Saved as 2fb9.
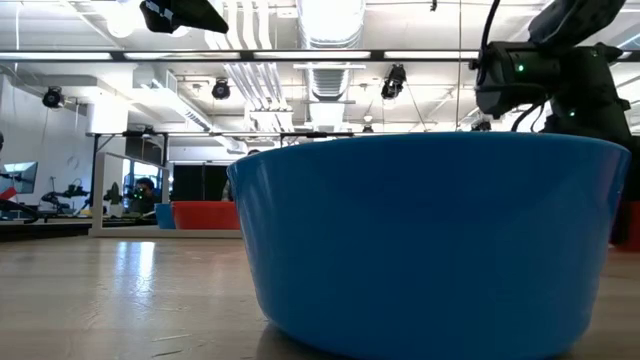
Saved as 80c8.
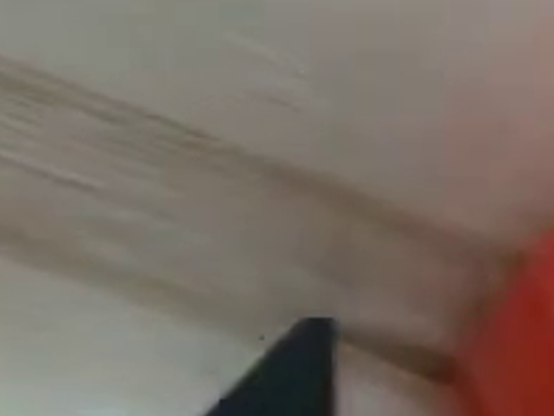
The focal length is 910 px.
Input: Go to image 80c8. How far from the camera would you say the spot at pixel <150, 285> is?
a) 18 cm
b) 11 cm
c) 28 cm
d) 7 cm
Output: b) 11 cm
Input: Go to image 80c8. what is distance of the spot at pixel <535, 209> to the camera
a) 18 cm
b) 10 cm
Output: b) 10 cm
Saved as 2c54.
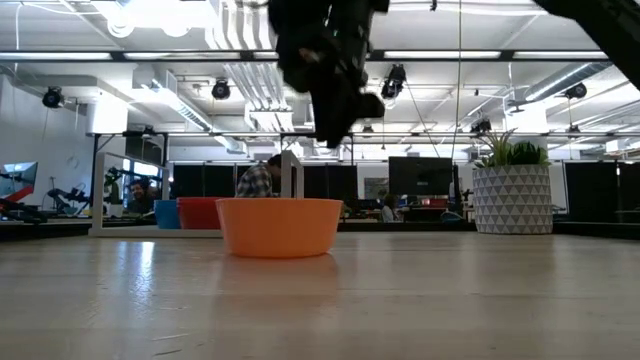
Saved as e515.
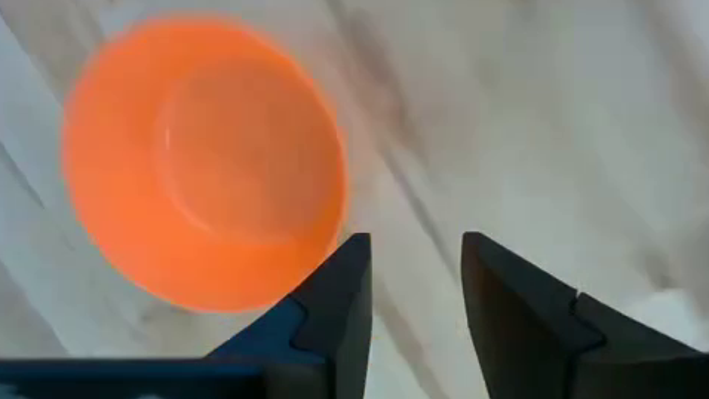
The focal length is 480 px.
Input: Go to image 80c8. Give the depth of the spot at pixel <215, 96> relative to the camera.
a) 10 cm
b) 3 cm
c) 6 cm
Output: a) 10 cm
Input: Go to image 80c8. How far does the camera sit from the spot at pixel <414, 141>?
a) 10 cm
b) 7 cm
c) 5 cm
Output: a) 10 cm
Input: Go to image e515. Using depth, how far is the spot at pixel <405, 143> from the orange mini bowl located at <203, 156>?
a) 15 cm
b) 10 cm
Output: b) 10 cm
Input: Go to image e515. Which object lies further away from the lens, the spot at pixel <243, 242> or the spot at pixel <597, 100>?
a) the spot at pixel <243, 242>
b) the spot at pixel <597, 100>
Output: a) the spot at pixel <243, 242>
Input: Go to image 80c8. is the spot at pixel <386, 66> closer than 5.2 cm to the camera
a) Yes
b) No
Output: b) No
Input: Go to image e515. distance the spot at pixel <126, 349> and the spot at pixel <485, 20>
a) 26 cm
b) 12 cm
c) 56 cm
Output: a) 26 cm
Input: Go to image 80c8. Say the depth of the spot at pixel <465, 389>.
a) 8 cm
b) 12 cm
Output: b) 12 cm
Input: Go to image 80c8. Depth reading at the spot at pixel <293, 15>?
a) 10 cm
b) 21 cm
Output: a) 10 cm
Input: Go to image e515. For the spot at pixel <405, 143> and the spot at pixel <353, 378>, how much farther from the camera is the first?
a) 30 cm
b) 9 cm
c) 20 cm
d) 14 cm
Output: d) 14 cm
